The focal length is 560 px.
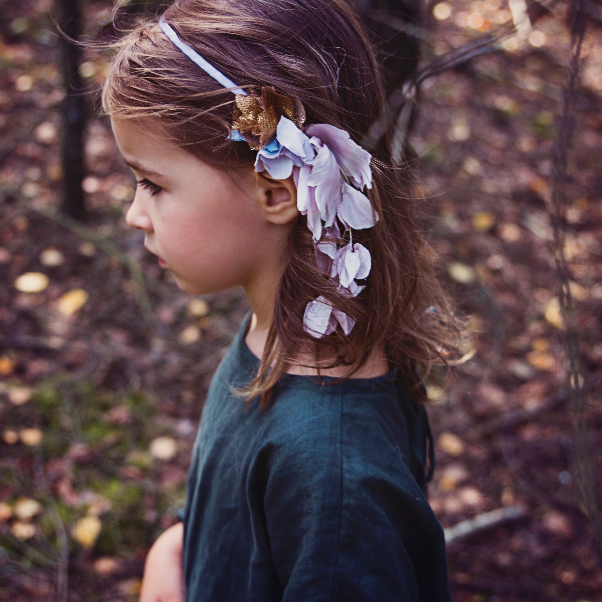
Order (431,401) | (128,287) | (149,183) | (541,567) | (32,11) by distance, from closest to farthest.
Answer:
(149,183), (431,401), (541,567), (128,287), (32,11)

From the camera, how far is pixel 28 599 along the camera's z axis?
1830 millimetres

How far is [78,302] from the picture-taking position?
2.76 metres

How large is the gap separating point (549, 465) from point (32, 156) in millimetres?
3321

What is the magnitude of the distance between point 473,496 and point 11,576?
1.73 meters

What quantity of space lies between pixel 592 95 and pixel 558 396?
10.0 ft

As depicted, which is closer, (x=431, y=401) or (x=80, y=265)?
(x=431, y=401)

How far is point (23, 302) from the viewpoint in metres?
2.72

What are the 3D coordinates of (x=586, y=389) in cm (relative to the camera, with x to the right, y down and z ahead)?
(134, 41, 260)

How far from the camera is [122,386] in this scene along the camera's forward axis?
2504 millimetres

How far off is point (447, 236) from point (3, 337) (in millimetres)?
2407

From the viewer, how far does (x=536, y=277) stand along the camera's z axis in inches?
127

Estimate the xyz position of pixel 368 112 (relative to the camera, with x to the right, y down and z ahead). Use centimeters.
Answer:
(13, -36, 107)

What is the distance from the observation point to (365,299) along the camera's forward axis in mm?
1092

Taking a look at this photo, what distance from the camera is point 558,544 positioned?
2.11 m

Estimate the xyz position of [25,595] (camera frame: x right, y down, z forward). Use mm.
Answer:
(-914, 974, 1842)

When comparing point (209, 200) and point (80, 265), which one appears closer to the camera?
point (209, 200)

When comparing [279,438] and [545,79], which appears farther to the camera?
[545,79]

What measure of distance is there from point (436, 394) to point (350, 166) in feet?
5.99

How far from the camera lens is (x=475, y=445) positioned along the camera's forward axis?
2.47 metres

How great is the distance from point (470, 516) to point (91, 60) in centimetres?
211

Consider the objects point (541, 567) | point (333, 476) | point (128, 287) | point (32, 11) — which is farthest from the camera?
point (32, 11)

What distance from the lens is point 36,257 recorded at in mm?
2922
